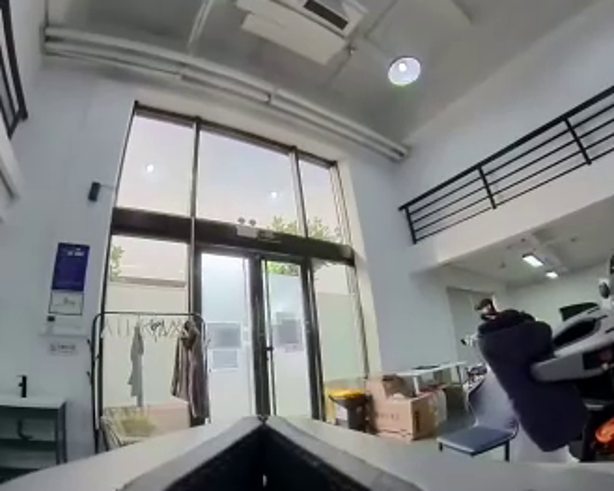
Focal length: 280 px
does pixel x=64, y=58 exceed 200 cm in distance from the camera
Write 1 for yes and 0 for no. 1
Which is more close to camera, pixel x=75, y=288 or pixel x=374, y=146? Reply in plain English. Of pixel x=374, y=146 and pixel x=75, y=288, the one nearer the lens is pixel x=75, y=288.
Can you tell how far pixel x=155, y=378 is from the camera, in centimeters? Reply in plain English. Seen from the camera, pixel x=155, y=378 lies at a depth of 217 cm.
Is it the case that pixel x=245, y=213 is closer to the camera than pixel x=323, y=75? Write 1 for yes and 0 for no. 1
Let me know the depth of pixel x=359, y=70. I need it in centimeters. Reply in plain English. Looking through the camera, pixel x=359, y=70 is about 456 cm away.
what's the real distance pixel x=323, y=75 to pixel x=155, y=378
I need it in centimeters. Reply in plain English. The segment joining pixel x=323, y=75 and pixel x=155, y=378 has a length of 509 cm.
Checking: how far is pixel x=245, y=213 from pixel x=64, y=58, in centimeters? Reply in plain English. As the crow flies, pixel x=245, y=213 to pixel x=64, y=58 is 306 cm.
